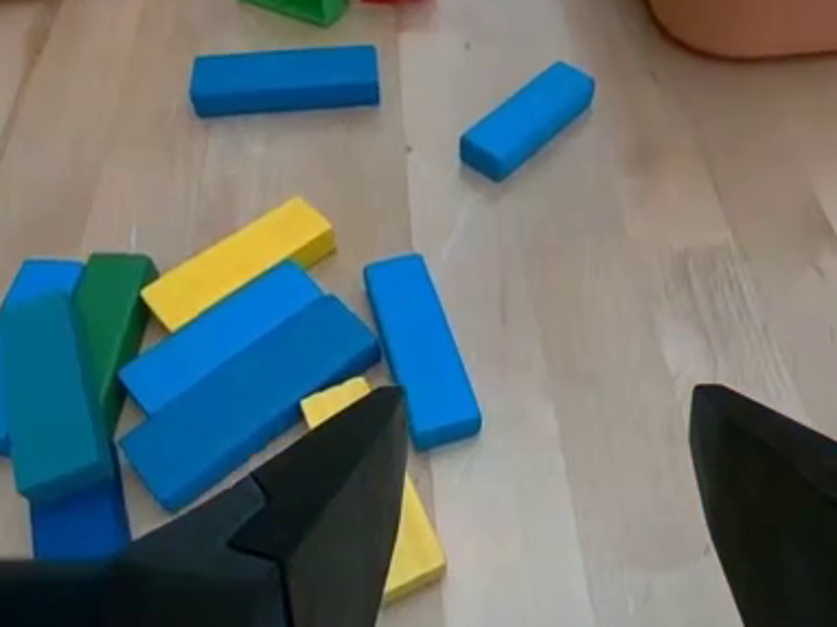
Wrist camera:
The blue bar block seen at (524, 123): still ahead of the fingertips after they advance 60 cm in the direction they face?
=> no
